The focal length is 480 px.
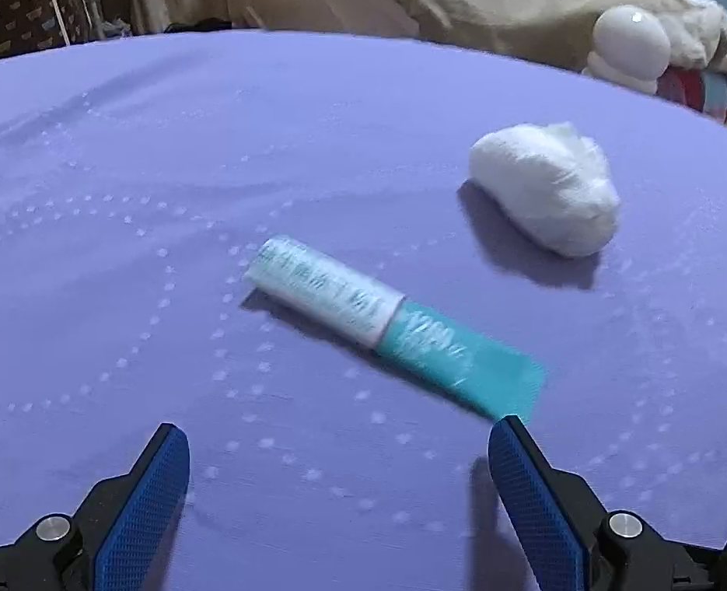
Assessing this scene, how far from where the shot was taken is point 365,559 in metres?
0.10

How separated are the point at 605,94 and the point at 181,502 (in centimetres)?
29.5

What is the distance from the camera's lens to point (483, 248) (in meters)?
0.17

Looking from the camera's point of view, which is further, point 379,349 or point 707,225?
point 707,225

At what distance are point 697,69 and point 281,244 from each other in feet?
1.54

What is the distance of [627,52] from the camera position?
0.25m

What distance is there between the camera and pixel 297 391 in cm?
13.0

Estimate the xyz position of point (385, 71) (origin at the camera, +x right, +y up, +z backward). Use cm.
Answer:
(1.3, 12.1, -23.8)

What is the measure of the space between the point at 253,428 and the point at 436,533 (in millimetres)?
56

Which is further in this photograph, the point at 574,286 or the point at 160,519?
the point at 574,286

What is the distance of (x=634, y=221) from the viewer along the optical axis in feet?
0.59

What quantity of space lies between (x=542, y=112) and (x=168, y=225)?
18.9cm

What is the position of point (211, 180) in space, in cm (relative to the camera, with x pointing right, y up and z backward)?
(-6.0, 4.6, -18.0)

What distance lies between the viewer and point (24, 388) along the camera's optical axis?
12.2 cm

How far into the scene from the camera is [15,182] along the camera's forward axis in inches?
7.02

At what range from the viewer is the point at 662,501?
0.11 meters

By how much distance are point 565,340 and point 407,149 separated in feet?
0.34

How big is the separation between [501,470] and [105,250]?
0.491 feet

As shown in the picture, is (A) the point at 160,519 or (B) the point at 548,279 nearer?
(A) the point at 160,519

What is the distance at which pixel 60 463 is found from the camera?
11.0 centimetres

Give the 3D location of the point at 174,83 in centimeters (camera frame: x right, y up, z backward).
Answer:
(-10.2, 11.7, -22.8)

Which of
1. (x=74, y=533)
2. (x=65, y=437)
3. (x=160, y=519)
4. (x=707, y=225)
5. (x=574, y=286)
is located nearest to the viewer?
(x=74, y=533)

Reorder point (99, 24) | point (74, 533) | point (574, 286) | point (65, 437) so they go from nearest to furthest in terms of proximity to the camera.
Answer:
point (74, 533), point (65, 437), point (574, 286), point (99, 24)
